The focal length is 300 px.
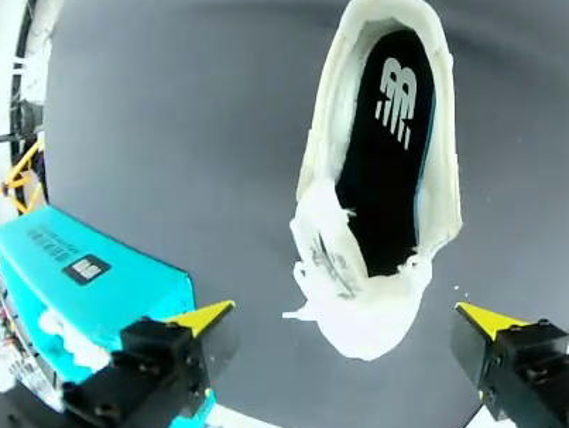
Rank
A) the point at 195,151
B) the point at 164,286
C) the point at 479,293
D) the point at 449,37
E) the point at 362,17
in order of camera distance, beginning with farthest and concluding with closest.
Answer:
the point at 164,286 > the point at 195,151 > the point at 479,293 > the point at 449,37 > the point at 362,17

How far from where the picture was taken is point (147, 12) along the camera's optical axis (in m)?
0.27

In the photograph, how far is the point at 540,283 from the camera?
210 millimetres

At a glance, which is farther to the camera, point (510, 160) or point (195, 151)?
point (195, 151)

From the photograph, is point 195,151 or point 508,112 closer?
point 508,112

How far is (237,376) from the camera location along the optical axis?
0.39 meters

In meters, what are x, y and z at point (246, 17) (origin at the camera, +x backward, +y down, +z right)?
(-0.232, -0.179, -0.044)

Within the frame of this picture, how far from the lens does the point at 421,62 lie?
156 millimetres

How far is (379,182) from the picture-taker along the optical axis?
0.20 m

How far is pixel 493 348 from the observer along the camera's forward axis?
0.200ft

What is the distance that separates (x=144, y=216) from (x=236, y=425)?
418 mm

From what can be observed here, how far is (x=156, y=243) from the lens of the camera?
35.6cm

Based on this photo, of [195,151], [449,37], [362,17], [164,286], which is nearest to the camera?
[362,17]

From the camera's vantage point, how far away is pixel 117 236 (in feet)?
1.26

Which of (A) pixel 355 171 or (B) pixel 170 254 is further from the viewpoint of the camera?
(B) pixel 170 254

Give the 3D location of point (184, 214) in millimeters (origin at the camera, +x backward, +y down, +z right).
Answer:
(-322, 1, -113)

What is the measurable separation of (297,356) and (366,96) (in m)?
0.30

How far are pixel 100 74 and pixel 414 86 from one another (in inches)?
15.13

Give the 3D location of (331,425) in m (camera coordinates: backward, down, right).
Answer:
(-0.374, 0.330, 0.055)

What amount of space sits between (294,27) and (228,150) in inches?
5.06

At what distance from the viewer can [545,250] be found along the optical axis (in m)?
0.20

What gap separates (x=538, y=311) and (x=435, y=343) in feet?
0.40

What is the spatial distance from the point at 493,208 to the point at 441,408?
0.29 metres
